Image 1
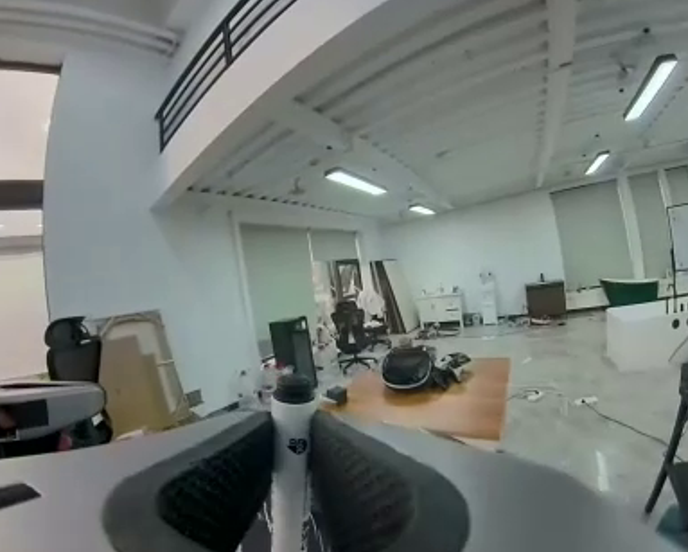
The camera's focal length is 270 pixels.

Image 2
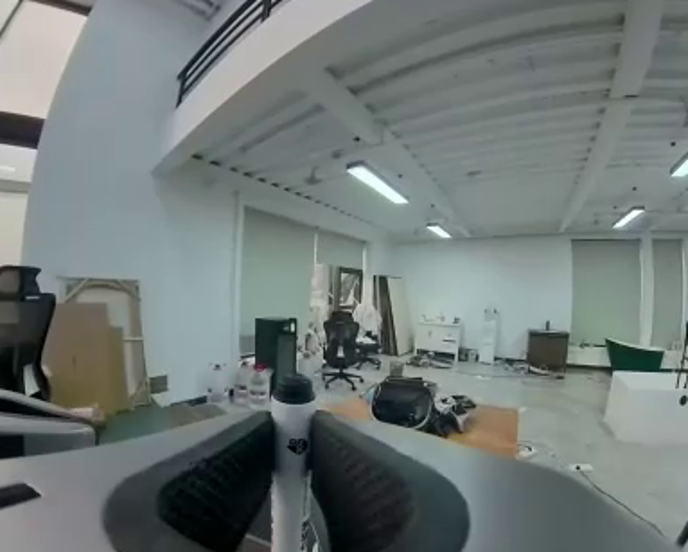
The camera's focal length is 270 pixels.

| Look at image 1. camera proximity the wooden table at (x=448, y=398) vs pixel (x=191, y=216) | The wooden table at (x=448, y=398). |
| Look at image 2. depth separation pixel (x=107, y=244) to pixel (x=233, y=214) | 1.32 m. |
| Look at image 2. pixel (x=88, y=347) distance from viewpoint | 1.79 m. |
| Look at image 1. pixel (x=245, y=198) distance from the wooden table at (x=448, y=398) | 3.75 m. |
